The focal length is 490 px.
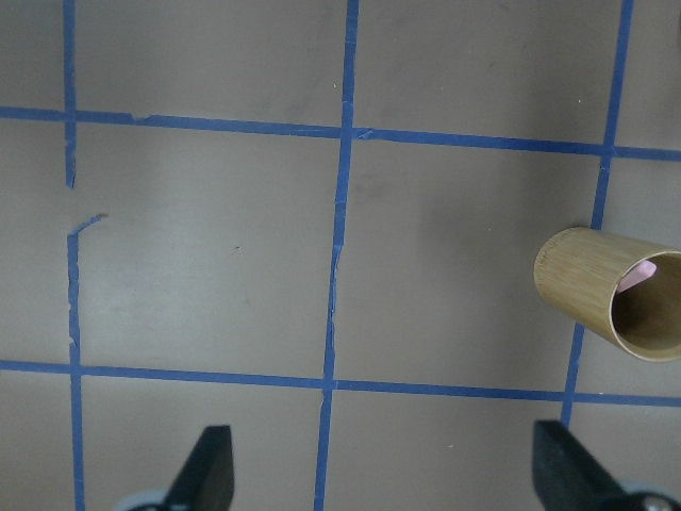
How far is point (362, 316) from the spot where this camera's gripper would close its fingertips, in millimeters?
311

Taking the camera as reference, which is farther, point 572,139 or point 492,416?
point 492,416

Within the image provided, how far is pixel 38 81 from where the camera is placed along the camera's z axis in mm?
428

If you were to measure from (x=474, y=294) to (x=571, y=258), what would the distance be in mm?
97

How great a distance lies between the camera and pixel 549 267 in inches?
17.13

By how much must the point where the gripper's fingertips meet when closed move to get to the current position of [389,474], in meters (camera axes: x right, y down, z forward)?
(0.033, 0.166, 0.341)

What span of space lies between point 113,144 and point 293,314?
0.224 meters

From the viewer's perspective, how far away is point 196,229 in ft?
1.488

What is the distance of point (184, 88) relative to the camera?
1.416 ft

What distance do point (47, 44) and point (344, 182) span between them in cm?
28.3

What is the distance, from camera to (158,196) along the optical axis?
448 mm

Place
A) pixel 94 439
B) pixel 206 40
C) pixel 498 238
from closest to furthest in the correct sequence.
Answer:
pixel 206 40 → pixel 498 238 → pixel 94 439

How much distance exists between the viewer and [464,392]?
0.486m

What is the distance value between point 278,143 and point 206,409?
10.55 inches

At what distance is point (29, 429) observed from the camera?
487 mm

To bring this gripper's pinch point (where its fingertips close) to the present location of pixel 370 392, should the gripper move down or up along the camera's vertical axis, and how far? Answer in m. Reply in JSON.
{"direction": "down", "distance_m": 0.078}

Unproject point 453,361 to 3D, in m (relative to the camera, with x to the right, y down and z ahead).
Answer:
(0.104, 0.107, 0.480)

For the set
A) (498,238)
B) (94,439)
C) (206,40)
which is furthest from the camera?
(94,439)

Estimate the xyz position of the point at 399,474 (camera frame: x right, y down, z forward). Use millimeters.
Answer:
(54, 226, 501)

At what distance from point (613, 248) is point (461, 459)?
26.4 centimetres

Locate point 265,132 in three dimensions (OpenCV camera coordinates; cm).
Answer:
(-7.3, -10.7, 43.9)

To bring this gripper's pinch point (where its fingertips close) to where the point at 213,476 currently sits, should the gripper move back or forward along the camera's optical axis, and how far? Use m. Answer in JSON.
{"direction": "back", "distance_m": 0.036}

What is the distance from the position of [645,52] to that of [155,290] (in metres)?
0.492

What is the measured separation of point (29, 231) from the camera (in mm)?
452

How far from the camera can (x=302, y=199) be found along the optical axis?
450 millimetres

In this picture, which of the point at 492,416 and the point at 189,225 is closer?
the point at 189,225

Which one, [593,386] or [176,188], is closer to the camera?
[176,188]
